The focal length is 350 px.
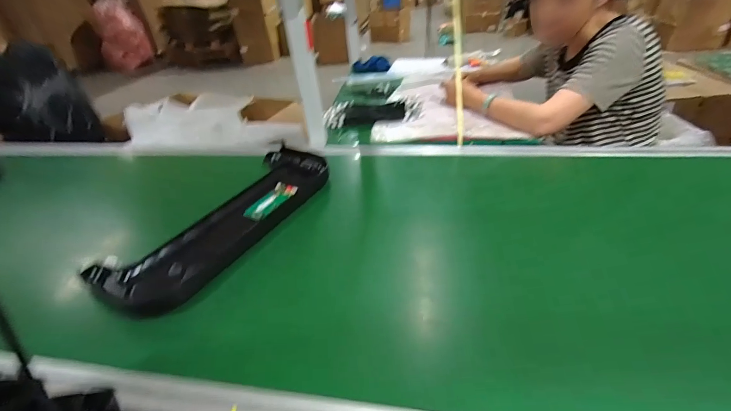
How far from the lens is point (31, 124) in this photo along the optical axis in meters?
1.352

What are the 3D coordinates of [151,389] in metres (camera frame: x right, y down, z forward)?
(-0.259, 0.223, 0.422)

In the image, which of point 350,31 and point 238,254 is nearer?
point 238,254

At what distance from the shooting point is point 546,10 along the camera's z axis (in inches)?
34.12

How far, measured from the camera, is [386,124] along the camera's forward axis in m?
1.021

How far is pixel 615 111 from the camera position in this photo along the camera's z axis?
2.970 feet

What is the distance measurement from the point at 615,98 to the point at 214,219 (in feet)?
3.252

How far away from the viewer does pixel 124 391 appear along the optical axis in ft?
1.307

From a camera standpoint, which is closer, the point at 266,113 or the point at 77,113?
the point at 77,113

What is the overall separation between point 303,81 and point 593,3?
28.44 inches

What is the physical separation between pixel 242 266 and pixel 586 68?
881 millimetres

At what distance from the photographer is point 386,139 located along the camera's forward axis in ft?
3.098

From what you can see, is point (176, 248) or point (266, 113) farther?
point (266, 113)

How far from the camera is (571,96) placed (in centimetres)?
79.9

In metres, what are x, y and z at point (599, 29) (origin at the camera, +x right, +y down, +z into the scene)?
(0.593, -0.445, 0.884)

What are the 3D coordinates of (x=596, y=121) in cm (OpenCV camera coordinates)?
(61.7, -22.5, 93.5)

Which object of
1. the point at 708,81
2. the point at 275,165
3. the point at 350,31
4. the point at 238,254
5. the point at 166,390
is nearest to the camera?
the point at 166,390

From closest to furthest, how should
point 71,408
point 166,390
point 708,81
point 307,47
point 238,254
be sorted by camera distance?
point 71,408 < point 166,390 < point 238,254 < point 307,47 < point 708,81

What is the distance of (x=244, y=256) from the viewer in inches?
24.44

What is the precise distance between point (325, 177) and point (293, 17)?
36.0 centimetres

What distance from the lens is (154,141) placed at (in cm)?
139.6

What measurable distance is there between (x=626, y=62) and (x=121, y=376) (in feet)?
3.822

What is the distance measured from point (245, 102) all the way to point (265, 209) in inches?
42.97
